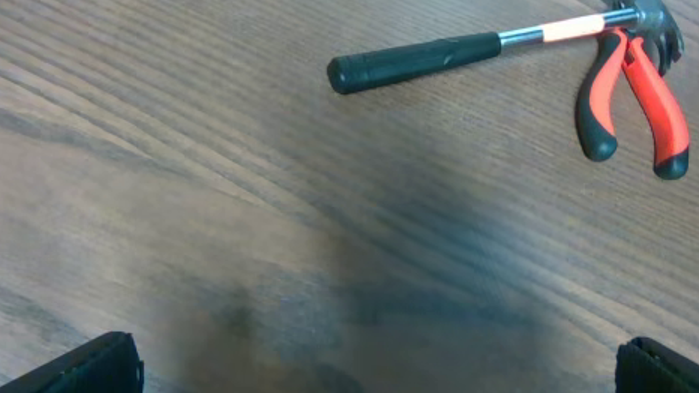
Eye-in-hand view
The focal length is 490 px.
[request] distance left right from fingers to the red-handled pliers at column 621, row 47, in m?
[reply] right 0.122 m
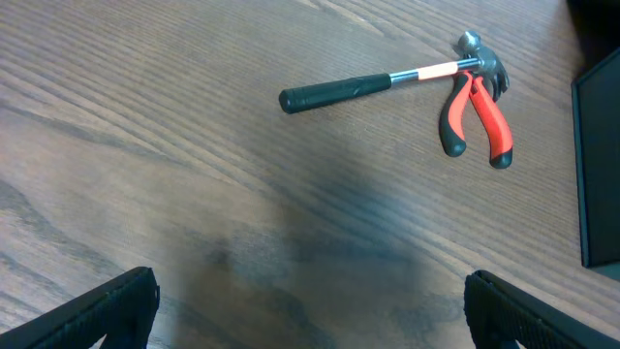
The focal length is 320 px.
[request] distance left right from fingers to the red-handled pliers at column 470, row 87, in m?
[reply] right 0.126 m
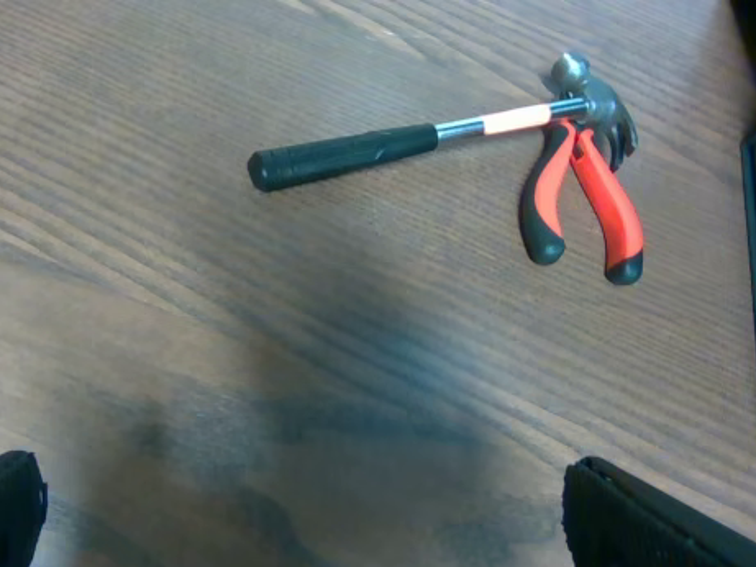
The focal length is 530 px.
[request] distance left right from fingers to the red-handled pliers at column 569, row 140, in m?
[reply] right 0.122 m
